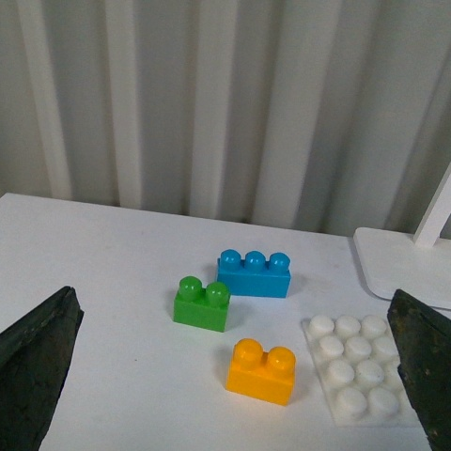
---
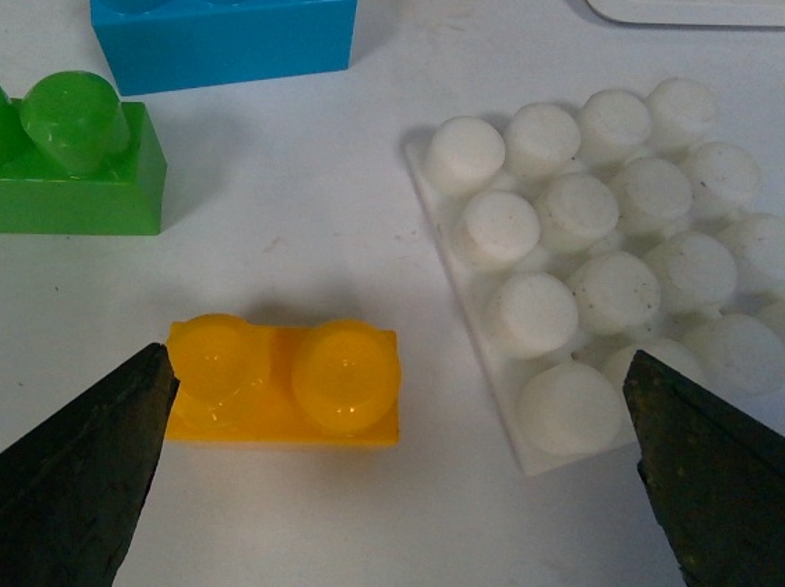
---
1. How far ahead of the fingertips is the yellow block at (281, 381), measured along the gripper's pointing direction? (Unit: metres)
Roughly 0.027 meters
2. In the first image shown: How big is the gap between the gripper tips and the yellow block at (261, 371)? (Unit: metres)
Roughly 0.292 meters
